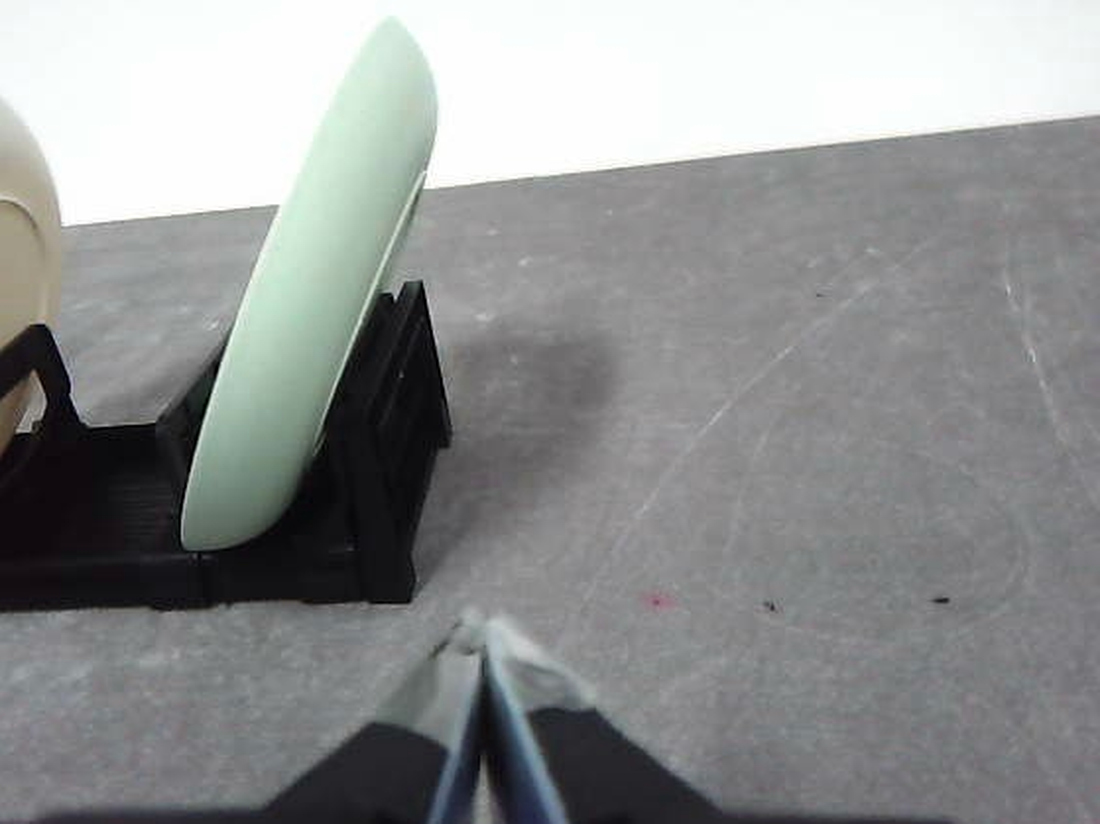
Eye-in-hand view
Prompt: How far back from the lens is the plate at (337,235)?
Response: The camera is 23.9 centimetres from the plate at (337,235).

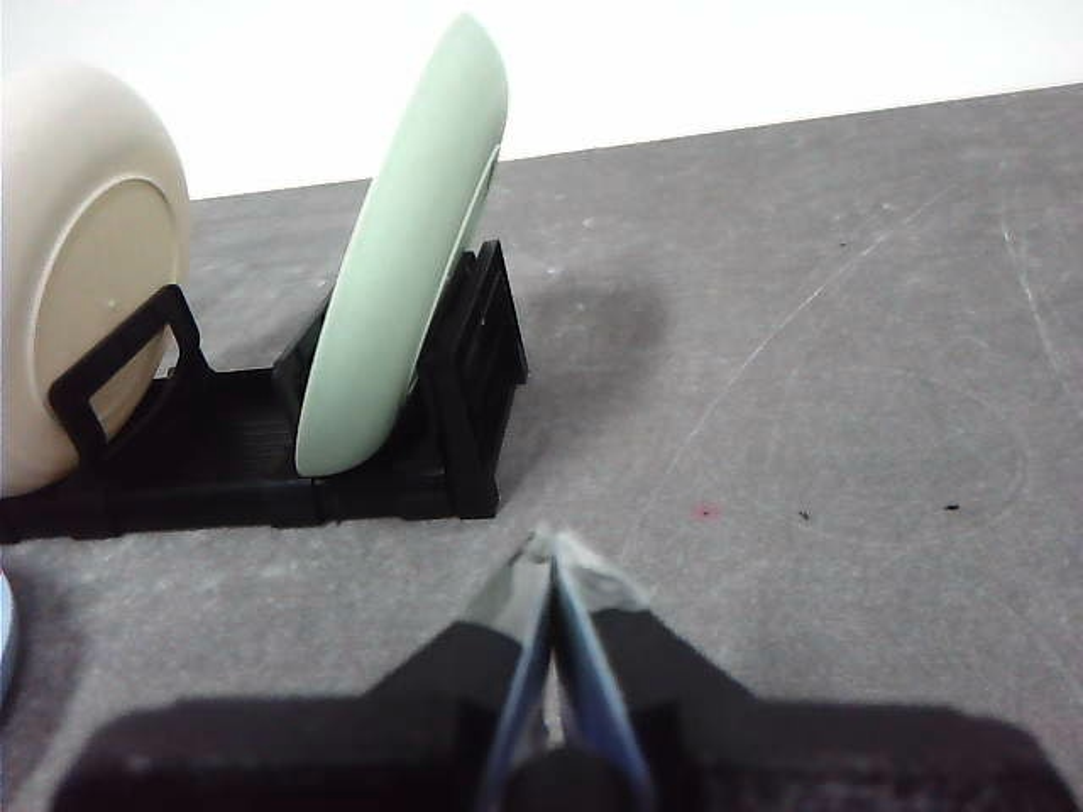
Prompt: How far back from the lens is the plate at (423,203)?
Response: The camera is 23.7 centimetres from the plate at (423,203).

